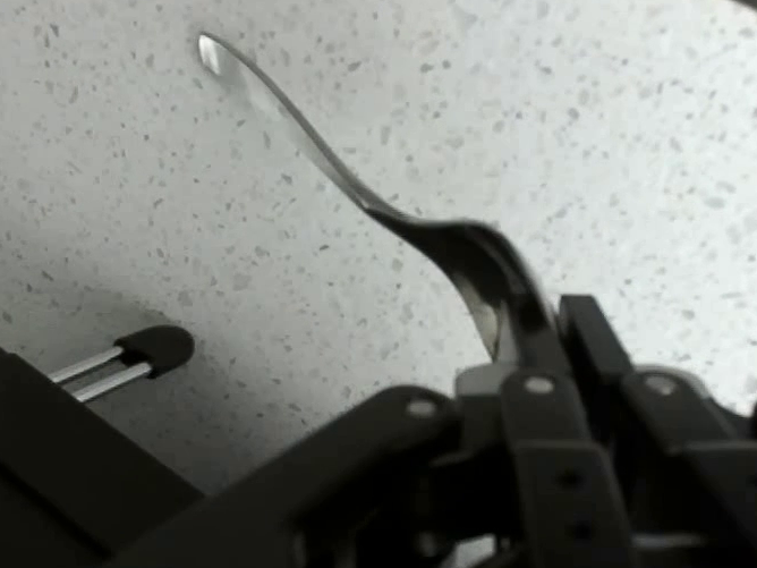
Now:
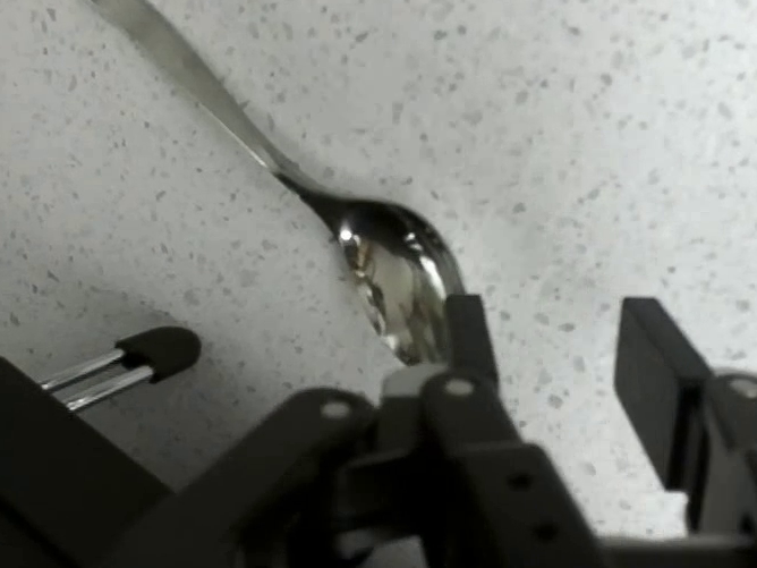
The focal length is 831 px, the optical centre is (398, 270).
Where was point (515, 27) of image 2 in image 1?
[493, 65]
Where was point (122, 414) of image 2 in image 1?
[115, 408]
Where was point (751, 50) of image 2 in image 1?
[698, 94]
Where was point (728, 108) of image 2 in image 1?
[678, 143]
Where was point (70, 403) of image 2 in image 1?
[79, 397]
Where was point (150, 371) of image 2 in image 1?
[148, 367]
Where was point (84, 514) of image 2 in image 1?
[101, 496]
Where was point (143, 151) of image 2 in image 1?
[142, 161]
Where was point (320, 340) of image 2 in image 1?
[308, 340]
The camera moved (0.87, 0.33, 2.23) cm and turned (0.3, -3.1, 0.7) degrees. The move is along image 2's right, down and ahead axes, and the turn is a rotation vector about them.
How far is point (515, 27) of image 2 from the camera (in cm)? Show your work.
Same point in image 1: (493, 65)
Lens distortion: small
With the camera's turn undone = (493, 65) rotated by (-0.3, 3.1, -0.7) degrees = (536, 67)
Parallax in y = 67 - 27 = 40 px
Pixels from centre = 67 - 270 = -203 px
Depth = (focal length × move down - pixels from centre × move ahead) / parallax = (831 × 0.33 - (-203) × 2.23) / 40 = (274.23 - (-452.69)) / 40 = 726.92 / 40 = 18.2 cm
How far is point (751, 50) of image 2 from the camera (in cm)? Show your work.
Same point in image 1: (698, 94)
Lens distortion: small
With the camera's turn undone = (698, 94) rotated by (-0.3, 3.1, -0.7) degrees = (747, 91)
Parallax in y = 91 - 50 = 41 px
Pixels from centre = 91 - 270 = -179 px
Depth = (focal length × move down - pixels from centre × move ahead) / parallax = (831 × 0.33 - (-179) × 2.23) / 41 = (274.23 - (-399.17)) / 41 = 673.4 / 41 = 16.4 cm
